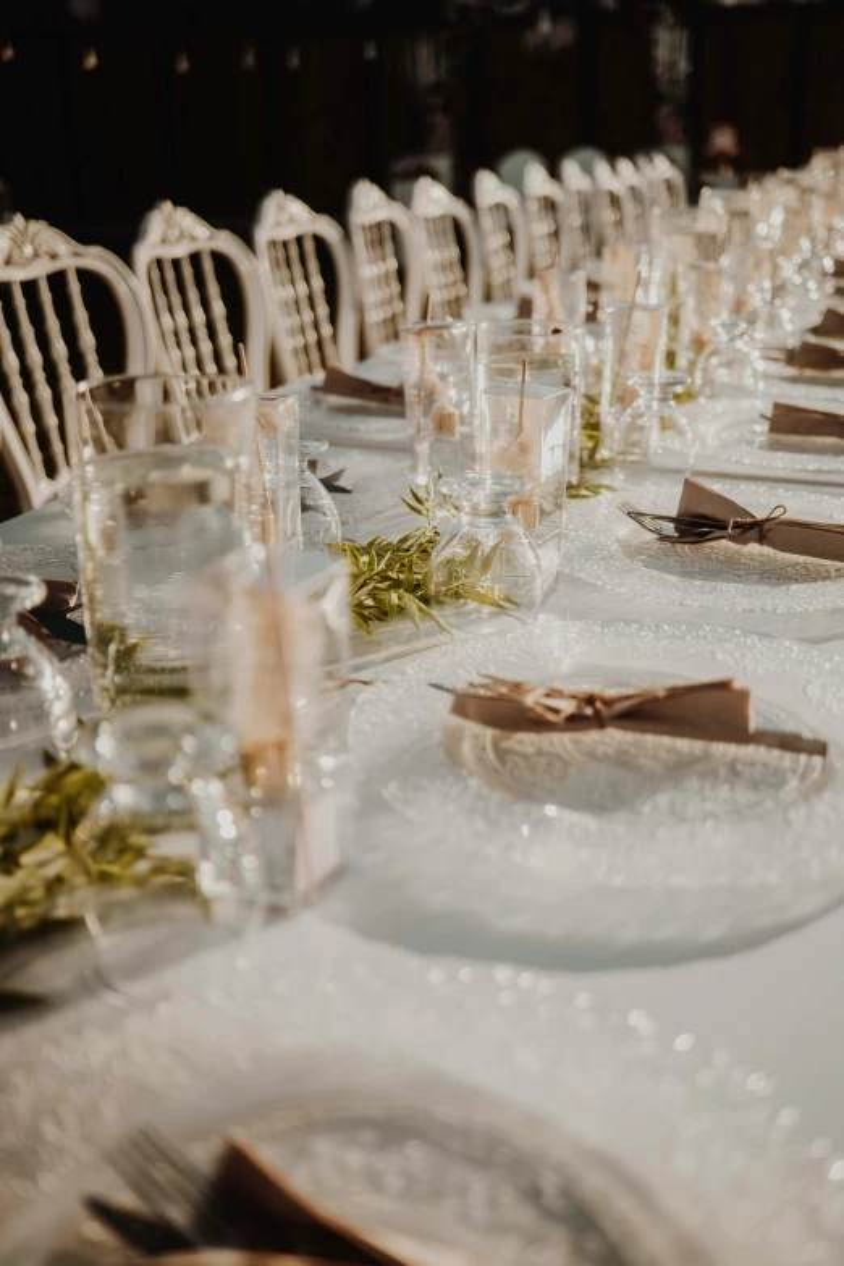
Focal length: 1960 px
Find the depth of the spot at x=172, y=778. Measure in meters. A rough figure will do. about 0.98 m
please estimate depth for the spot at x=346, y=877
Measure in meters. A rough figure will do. about 1.01 m
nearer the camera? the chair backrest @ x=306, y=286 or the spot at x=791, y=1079 the spot at x=791, y=1079
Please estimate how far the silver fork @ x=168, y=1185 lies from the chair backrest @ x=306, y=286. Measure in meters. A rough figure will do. about 2.13 m
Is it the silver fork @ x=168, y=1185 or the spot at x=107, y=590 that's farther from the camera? the spot at x=107, y=590
